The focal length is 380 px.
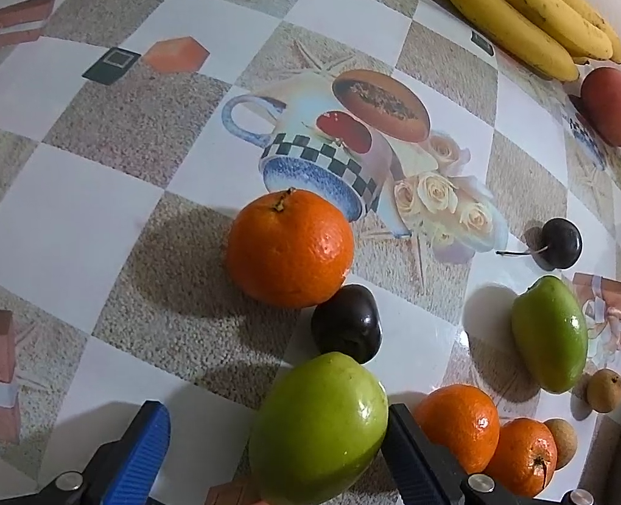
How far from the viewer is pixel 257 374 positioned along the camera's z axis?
125mm

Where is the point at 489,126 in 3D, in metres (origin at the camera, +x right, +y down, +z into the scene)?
(0.106, -0.077, 0.196)

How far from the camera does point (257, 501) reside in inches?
4.33

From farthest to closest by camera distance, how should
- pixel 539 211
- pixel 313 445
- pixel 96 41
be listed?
pixel 539 211, pixel 96 41, pixel 313 445

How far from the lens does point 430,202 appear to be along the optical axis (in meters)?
0.167

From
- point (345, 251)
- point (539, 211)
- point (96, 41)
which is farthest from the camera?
point (539, 211)

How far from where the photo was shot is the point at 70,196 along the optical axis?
0.412 ft

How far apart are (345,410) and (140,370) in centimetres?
7.1

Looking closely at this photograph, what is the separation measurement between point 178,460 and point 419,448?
0.080 m

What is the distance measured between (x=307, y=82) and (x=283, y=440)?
156mm

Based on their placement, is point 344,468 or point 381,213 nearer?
point 344,468

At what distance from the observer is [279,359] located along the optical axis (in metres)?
0.129

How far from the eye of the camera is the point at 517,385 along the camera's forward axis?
0.506 ft

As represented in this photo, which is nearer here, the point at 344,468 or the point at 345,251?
the point at 344,468

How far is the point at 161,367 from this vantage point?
117mm

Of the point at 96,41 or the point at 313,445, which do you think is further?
the point at 96,41

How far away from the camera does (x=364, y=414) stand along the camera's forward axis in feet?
0.317

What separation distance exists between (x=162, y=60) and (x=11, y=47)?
3.94 inches

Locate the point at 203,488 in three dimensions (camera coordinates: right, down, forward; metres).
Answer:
(-0.036, 0.081, 0.106)

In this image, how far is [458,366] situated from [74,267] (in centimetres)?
16.0

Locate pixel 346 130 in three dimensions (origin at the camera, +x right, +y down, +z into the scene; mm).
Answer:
(17, -57, 167)

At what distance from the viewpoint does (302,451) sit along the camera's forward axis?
0.090 metres

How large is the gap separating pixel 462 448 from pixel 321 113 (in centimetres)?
14.9
